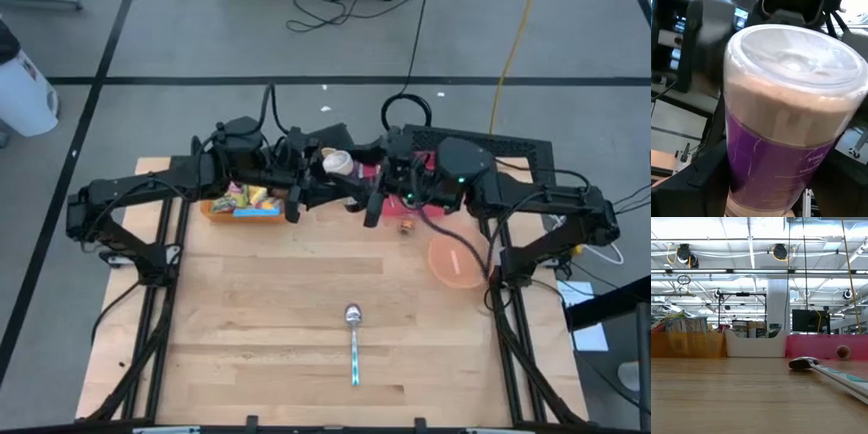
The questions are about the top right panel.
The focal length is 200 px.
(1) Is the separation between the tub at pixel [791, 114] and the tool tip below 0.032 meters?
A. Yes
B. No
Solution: B.
